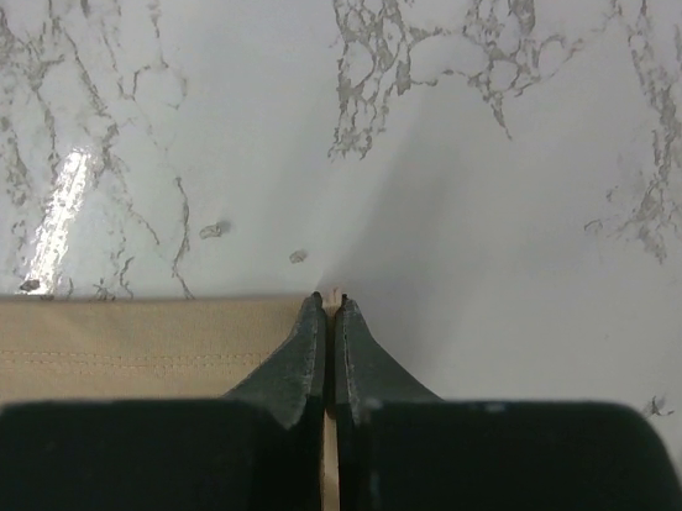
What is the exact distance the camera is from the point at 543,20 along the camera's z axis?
14.3 centimetres

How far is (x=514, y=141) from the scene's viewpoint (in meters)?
0.150

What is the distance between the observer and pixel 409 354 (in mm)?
163

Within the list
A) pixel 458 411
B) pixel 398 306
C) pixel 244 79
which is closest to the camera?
pixel 458 411

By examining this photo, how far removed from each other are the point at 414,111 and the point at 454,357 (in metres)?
0.082

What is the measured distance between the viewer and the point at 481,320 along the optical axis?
0.163 metres

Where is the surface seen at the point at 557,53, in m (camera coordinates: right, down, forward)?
(0.067, -0.062, 0.146)

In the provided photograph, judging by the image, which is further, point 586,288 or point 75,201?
point 586,288

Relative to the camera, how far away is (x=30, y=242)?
140 mm

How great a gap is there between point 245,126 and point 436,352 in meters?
0.096

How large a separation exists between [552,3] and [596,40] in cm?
1.8

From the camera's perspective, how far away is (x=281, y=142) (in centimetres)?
14.2

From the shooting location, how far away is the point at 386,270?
155 millimetres

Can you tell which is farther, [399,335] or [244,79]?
[399,335]

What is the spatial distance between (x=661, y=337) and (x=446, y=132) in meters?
0.110

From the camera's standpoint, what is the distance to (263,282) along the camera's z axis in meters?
0.151

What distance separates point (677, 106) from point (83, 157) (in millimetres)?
185

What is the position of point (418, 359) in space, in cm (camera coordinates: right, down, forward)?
(2.6, 3.5, 16.4)

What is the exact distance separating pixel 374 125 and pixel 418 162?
0.058 feet

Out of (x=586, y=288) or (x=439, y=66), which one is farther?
(x=586, y=288)

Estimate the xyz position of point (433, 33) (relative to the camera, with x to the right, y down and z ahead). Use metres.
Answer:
(0.027, -0.065, 0.140)

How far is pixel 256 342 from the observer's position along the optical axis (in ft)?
0.504

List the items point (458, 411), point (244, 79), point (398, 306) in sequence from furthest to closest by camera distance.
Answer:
point (398, 306) > point (244, 79) > point (458, 411)
